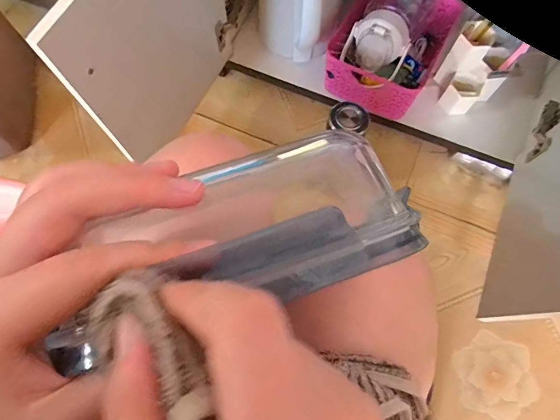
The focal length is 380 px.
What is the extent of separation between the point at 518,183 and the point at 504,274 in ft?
0.55

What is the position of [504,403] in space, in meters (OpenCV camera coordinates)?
(0.371, 0.321, 0.630)

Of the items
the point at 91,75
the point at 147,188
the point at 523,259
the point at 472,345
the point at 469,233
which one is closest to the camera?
the point at 147,188

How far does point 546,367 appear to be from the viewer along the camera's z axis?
630 millimetres

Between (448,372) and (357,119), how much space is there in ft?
1.50

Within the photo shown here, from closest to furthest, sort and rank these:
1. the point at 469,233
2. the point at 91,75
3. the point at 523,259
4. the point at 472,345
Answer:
the point at 91,75 < the point at 523,259 < the point at 472,345 < the point at 469,233

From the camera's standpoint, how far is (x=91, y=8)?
40.8 centimetres

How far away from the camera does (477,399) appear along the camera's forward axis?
63.6cm

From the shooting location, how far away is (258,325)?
0.10m

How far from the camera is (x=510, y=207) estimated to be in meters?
0.62

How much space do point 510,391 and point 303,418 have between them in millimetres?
704

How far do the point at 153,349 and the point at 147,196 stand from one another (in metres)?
0.06

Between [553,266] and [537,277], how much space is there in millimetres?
28

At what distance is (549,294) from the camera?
1.490ft

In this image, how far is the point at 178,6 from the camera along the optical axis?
55.1 centimetres

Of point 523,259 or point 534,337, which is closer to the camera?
point 523,259

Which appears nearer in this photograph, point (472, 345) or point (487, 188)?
point (472, 345)

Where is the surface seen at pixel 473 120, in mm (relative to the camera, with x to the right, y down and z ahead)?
(369, -171, 728)

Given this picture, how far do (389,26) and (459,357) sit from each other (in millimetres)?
567

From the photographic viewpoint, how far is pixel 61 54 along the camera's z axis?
395mm

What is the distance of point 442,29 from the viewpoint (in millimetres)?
719

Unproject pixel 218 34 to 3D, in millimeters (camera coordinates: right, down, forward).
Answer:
(-109, -310, 670)

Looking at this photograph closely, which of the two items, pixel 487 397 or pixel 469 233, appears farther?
pixel 469 233
